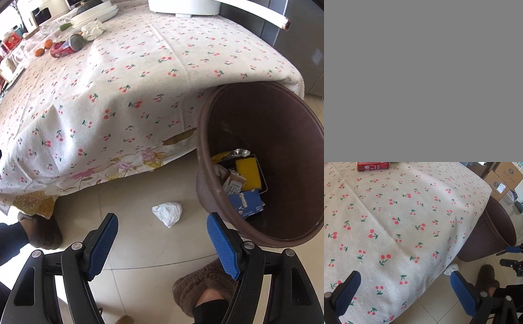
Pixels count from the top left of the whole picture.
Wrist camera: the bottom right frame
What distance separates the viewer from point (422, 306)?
409 mm

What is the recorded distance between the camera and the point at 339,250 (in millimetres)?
115

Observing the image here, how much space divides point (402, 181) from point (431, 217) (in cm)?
11.7

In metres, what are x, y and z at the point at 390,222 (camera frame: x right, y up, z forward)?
(-0.051, 0.033, 0.159)

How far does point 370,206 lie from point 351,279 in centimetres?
12.9

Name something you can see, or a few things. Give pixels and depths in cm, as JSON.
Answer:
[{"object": "cherry-print tablecloth", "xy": [382, 216], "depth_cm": 15.9}, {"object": "dented red can", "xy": [373, 162], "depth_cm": 17.8}]

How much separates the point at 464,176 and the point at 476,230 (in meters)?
0.210

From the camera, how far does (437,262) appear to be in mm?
163

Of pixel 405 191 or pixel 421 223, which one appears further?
pixel 405 191

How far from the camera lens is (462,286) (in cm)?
8.8

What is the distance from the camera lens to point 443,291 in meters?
0.465

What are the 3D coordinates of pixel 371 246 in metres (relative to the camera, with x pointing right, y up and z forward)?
(-0.071, -0.005, 0.134)

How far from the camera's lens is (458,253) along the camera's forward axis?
54.1 cm

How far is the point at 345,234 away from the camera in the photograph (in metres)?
0.126

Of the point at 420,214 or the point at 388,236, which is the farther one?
the point at 420,214

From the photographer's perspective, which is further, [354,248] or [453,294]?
[453,294]

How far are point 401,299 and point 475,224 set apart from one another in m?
0.225

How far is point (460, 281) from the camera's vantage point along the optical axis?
93 mm
